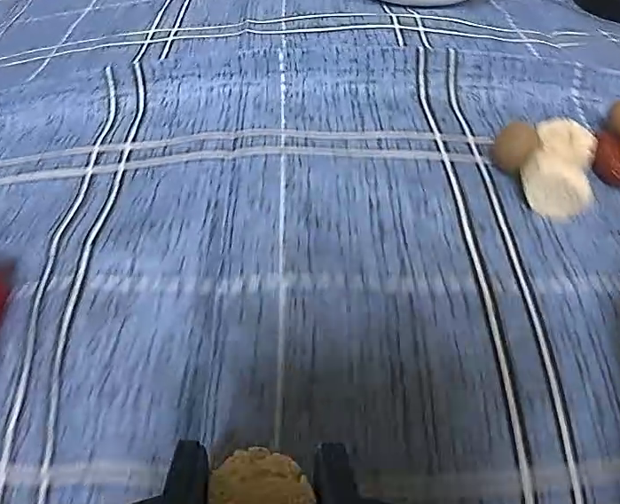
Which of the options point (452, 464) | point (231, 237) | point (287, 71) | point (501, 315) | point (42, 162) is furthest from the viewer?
point (287, 71)

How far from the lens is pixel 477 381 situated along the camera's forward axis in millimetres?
148

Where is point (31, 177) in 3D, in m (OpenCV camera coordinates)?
(-0.120, -0.035, 0.215)

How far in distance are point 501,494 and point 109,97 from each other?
243mm

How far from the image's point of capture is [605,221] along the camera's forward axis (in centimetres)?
19.4

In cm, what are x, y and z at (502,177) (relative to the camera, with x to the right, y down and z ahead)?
(7.7, -3.1, 21.0)

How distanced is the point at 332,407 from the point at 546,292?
0.08m

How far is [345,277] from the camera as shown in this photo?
174mm

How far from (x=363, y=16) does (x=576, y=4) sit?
0.19m

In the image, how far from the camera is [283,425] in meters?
0.14

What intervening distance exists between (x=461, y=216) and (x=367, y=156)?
0.151 ft

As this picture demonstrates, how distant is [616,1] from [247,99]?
0.987 ft

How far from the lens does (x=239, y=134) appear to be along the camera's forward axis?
22.8 cm

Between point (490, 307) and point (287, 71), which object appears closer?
point (490, 307)

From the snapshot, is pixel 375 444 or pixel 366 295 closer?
pixel 375 444

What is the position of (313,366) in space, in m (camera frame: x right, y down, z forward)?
(0.001, 0.032, 0.151)

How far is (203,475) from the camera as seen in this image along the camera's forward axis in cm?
9.6

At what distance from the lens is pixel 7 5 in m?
0.39

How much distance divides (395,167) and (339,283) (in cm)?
6.4

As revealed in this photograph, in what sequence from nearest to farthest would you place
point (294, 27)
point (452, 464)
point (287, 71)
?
1. point (452, 464)
2. point (287, 71)
3. point (294, 27)

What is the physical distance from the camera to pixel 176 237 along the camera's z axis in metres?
0.19

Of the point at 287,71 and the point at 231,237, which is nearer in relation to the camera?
the point at 231,237

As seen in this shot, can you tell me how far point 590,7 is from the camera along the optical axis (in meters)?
0.35
